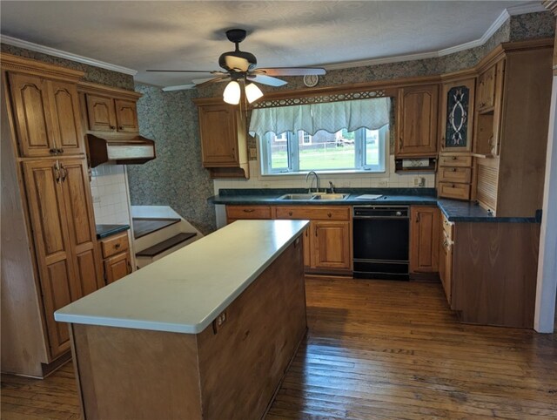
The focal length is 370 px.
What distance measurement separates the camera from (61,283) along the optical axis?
110 inches

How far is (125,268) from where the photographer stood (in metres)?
3.54

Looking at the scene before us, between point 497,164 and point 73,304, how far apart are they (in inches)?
121

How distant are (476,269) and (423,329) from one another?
663mm

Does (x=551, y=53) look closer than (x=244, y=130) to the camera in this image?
Yes

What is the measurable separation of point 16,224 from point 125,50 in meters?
1.77

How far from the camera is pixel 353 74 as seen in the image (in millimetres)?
4289

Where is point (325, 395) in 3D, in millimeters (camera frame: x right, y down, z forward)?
(295, 1172, 2320)

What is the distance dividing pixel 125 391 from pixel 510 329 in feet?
9.58

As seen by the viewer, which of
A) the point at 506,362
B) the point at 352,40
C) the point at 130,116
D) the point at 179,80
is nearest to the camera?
the point at 506,362

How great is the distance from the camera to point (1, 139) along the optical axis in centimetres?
242

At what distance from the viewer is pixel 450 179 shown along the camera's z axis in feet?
12.9

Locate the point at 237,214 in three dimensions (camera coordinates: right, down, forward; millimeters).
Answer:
(-518, 60, 4590)

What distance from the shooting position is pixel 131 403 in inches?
60.3

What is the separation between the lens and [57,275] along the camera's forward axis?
9.04ft

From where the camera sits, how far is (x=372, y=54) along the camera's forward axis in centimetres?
385

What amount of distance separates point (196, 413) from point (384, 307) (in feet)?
8.11

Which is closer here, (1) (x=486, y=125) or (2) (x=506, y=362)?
(2) (x=506, y=362)

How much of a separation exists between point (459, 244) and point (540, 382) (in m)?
1.09

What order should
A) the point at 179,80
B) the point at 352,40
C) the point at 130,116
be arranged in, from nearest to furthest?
the point at 352,40 < the point at 130,116 < the point at 179,80

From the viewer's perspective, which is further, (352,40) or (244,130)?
(244,130)

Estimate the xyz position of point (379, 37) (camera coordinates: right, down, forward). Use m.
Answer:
(0.90, -1.52, 3.24)

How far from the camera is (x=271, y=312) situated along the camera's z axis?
2.27 metres
